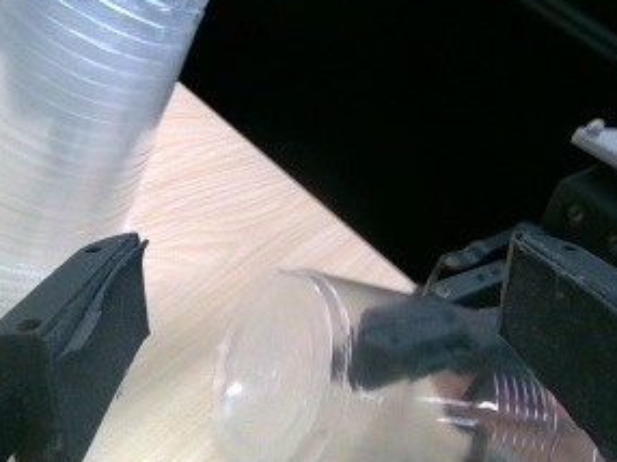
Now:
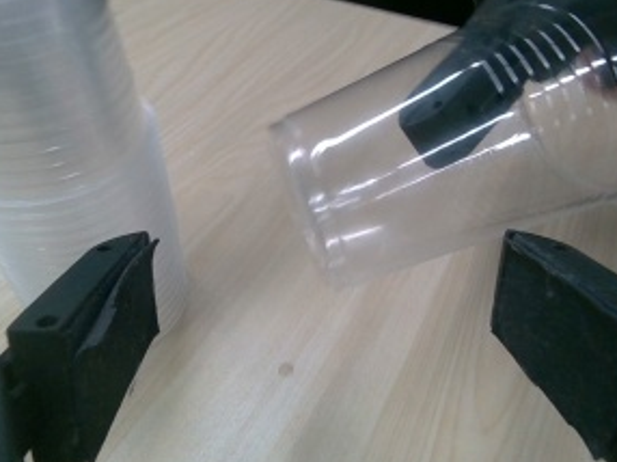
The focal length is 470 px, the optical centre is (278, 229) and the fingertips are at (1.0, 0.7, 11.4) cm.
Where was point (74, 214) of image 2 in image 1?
[13, 283]
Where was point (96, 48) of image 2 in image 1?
[132, 152]
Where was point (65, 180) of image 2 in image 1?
[26, 255]
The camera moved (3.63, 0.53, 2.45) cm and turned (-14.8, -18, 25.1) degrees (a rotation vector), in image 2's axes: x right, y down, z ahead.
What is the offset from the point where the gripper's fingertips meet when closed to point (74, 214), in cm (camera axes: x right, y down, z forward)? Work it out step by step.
Same point in image 1: (13, 283)
Lens distortion: small
Without the rotation = (13, 283) rotated by (14.8, 18, -25.1) degrees = (199, 229)
Shift in x = 199 − 74 = 125 px
Pixels from centre = 199 − 278 = -79 px
Depth = (focal length × move right − pixels from centre × move ahead) / shift = (470 × 3.63 − (-79) × 2.45) / 125 = (1706.1 − (-193.55)) / 125 = 1899.65 / 125 = 15.2 cm
Right of the camera = (x − centre x) × depth / focal length = (74 − 278) × 15.2 / 470 = -6.6 cm
Down from the camera = (y − centre y) × depth / focal length = (214 − 229) × 15.2 / 470 = -0.5 cm
Offset = (right, down, depth) − fingertips = (-6.6, -0.5, 15.2) − (1.0, 0.7, 11.4) = (-7.6, -1.2, 3.8) cm
If I closed now, would that point be between the fingertips? no
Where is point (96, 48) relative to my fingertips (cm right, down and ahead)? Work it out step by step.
Same point in image 1: (132, 152)
Lens distortion: small
Without the rotation = (132, 152) rotated by (14.8, 18, -25.1) degrees = (231, 70)
Shift in x = 231 − 96 = 135 px
Pixels from centre = 231 − 278 = -47 px
Depth = (focal length × move right − pixels from centre × move ahead) / shift = (470 × 3.63 − (-47) × 2.45) / 135 = (1706.1 − (-115.15)) / 135 = 1821.25 / 135 = 13.5 cm
Right of the camera = (x − centre x) × depth / focal length = (96 − 278) × 13.5 / 470 = -5.2 cm
Down from the camera = (y − centre y) × depth / focal length = (48 − 229) × 13.5 / 470 = -5.2 cm
Offset = (right, down, depth) − fingertips = (-5.2, -5.2, 13.5) − (1.0, 0.7, 11.4) = (-6.2, -5.9, 2.1) cm
If I closed now, would that point be between the fingertips? no
